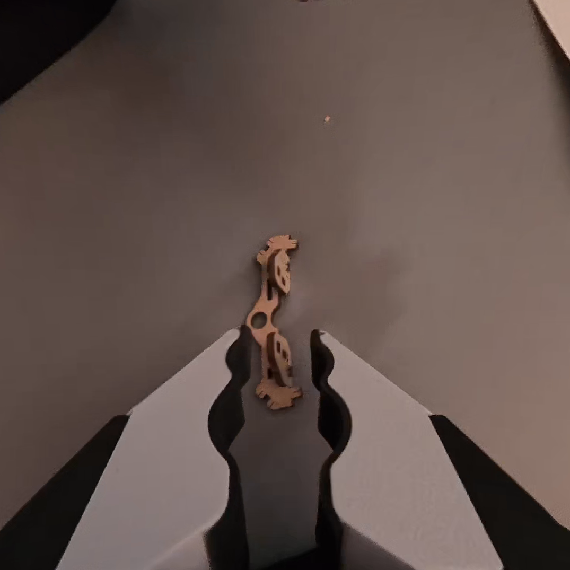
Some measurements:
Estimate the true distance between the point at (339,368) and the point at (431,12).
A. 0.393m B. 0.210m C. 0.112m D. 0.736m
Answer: B
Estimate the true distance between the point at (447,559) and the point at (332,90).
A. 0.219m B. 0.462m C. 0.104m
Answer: A
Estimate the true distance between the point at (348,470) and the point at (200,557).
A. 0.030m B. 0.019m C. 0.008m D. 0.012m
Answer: A
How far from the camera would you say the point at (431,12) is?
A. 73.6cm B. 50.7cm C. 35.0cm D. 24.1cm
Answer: D
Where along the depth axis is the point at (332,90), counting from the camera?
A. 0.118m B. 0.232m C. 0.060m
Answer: B
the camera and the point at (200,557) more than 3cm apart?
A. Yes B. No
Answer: A
